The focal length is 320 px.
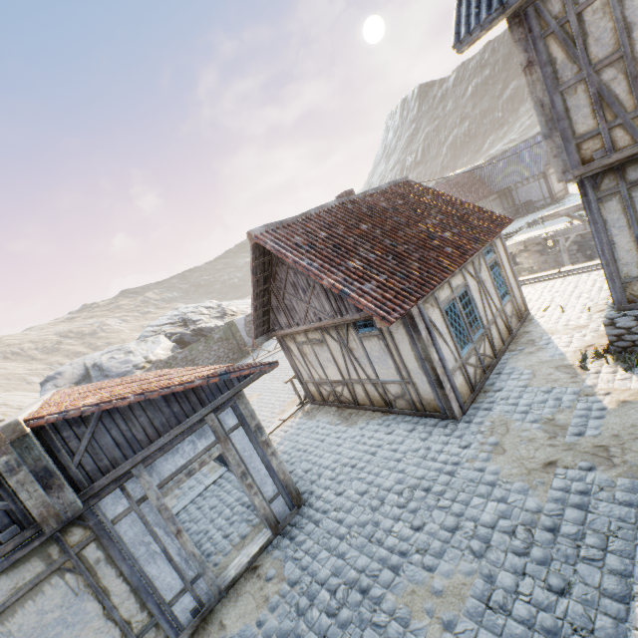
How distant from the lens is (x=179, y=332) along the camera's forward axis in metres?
31.2

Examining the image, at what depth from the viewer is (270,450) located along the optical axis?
22.4 ft

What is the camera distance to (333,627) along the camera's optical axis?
14.8 ft

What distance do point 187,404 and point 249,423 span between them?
136 centimetres

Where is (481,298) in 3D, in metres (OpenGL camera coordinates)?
(4.49, 0.56, -8.79)

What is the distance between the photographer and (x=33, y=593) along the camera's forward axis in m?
4.40

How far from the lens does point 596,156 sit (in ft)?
17.9

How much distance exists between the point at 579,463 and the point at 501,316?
5032mm

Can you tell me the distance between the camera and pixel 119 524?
5.07 m

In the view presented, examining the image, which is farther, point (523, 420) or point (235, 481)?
point (235, 481)

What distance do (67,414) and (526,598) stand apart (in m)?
6.60

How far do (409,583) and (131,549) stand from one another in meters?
4.35

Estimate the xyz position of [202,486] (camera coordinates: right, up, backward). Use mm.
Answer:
(-3535, -5113, -9711)

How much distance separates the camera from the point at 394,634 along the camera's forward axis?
13.5 feet

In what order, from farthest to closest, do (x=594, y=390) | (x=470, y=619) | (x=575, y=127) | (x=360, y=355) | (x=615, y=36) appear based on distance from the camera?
(x=360, y=355) > (x=594, y=390) > (x=575, y=127) > (x=615, y=36) > (x=470, y=619)

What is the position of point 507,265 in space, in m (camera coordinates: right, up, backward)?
(6.07, 1.71, -10.24)

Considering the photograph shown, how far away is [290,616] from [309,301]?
634cm

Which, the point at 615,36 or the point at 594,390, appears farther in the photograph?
the point at 594,390

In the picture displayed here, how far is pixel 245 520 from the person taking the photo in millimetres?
7473

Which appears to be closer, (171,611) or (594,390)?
(171,611)

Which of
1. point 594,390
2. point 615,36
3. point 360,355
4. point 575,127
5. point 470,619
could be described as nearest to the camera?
point 470,619

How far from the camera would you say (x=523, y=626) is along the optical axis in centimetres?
363

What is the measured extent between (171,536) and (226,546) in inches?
78.2
